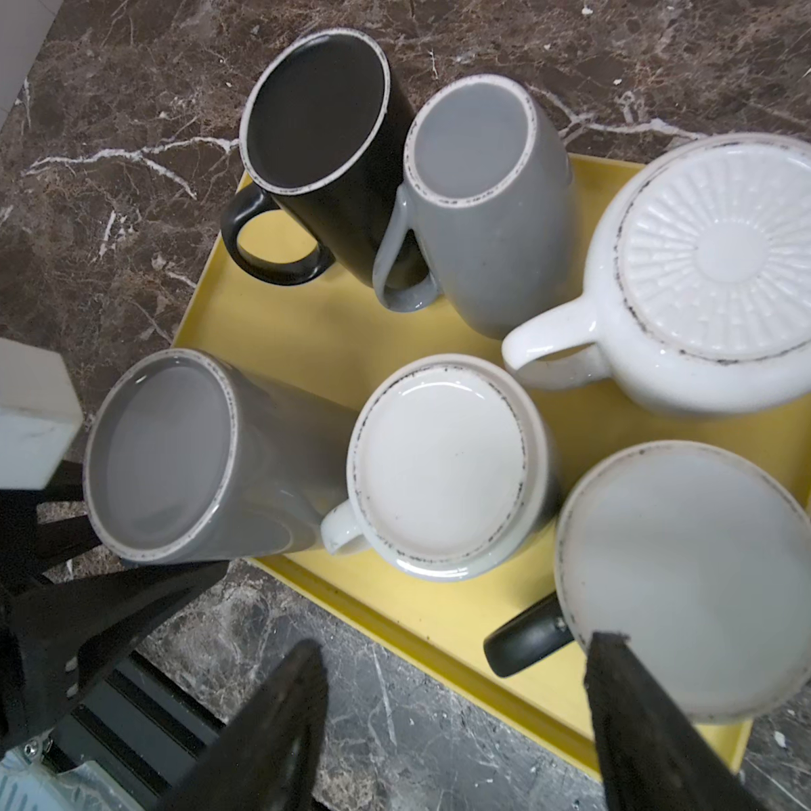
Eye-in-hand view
Expressed in the hand's own frame, the displacement to the tall grey mug at [483, 197] is 1 centimetre right, 8 centimetres up and 11 centimetres forward.
Ignoring sideways offset, the yellow tray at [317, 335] is ahead of the fingertips along the gripper's pointing direction by 22 centimetres.
Seen from the wrist camera, the yellow tray is offset from the fingertips by 9 centimetres left.
